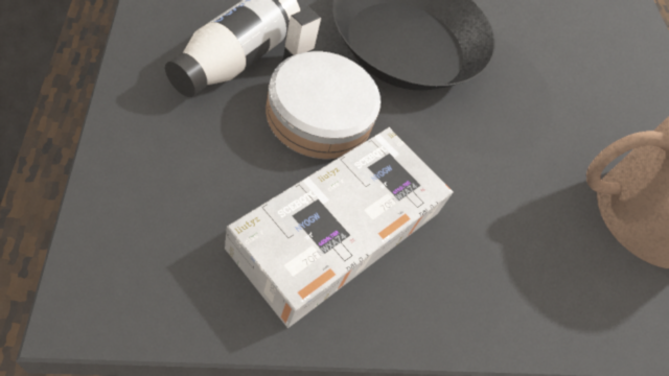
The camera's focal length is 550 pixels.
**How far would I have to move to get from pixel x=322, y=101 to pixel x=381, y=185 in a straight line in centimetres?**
8 cm

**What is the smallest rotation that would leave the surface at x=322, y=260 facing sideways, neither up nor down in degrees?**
90°

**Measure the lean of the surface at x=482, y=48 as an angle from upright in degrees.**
35°

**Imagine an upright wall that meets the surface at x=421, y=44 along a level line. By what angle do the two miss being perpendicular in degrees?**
0°

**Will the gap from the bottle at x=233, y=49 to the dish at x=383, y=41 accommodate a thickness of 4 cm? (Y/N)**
N

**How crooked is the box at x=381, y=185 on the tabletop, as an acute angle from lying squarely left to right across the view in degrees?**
41°

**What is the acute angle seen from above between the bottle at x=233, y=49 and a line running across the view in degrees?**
54°

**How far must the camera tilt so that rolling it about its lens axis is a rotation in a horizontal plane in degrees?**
34°

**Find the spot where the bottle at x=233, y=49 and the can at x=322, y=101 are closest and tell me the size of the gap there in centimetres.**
2 cm

